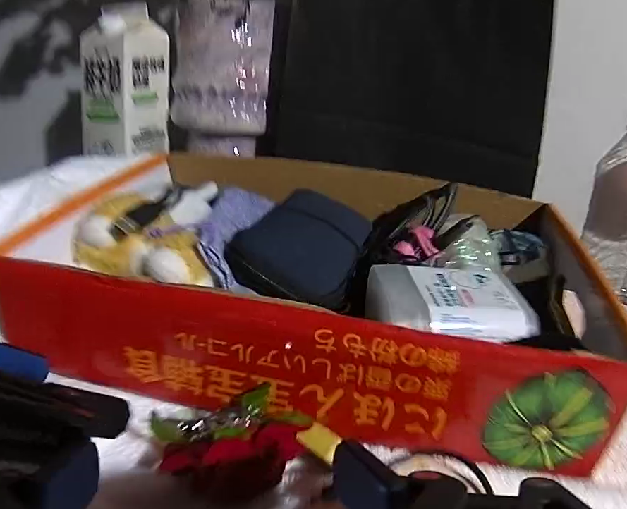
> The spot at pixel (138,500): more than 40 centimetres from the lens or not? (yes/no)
No.
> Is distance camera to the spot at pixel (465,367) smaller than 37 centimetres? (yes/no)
Yes.
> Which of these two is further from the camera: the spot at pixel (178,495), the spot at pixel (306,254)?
The spot at pixel (306,254).
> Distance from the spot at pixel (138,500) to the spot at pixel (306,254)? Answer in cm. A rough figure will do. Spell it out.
Sixteen centimetres.
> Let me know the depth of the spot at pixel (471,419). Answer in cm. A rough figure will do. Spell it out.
Twenty-one centimetres.
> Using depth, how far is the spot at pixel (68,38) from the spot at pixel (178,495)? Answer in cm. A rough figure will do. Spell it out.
Seventy-six centimetres.
